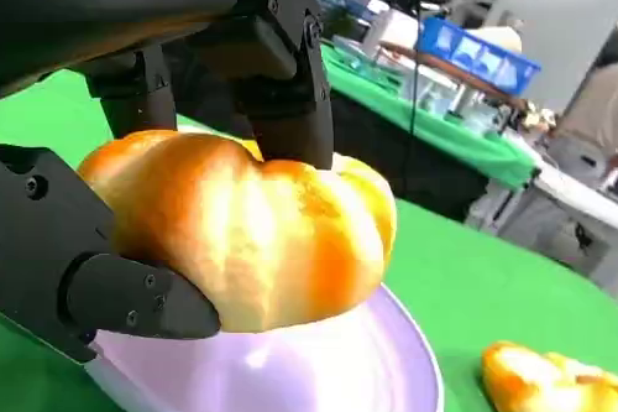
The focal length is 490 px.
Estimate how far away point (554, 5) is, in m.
1.254
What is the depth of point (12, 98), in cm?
36.2
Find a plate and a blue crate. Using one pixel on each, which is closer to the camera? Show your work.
Plate: at (354, 375), depth ≈ 22.6 cm
Blue crate: at (507, 69), depth ≈ 92.2 cm
Comparison: 22.6 < 92.2
Closer: plate
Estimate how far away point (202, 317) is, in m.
0.118
